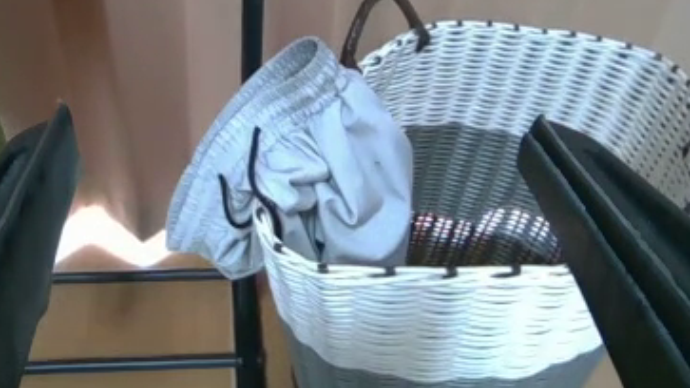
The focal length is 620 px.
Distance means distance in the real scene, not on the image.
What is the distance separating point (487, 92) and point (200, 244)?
17.13 inches

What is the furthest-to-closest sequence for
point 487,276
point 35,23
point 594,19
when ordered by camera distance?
point 594,19 > point 35,23 > point 487,276

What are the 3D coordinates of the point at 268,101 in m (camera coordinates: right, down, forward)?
(-0.065, -0.077, 0.508)

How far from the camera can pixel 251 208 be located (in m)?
0.518

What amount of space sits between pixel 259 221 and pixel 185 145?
0.539 m

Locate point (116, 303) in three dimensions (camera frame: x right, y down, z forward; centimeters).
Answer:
(-34.0, 16.4, 88.2)

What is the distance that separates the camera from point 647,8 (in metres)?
0.968

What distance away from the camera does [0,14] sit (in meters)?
0.737

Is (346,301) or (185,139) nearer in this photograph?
(346,301)

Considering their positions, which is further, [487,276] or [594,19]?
[594,19]

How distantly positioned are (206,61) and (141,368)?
43.8cm

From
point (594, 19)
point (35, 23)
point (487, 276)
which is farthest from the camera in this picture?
point (594, 19)

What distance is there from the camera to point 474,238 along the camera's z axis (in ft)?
3.081

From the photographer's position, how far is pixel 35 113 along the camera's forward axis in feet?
2.766

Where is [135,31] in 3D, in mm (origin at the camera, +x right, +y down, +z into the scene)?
(-291, -226, 814)

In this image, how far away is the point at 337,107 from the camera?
0.523 meters

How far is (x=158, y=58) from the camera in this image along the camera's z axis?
33.57 inches

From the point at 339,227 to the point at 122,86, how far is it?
495 millimetres

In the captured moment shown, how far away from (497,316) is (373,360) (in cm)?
11.1

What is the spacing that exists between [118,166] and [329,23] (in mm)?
406

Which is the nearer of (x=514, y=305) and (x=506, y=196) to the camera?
(x=514, y=305)

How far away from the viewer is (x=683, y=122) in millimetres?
664

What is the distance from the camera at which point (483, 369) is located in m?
0.522
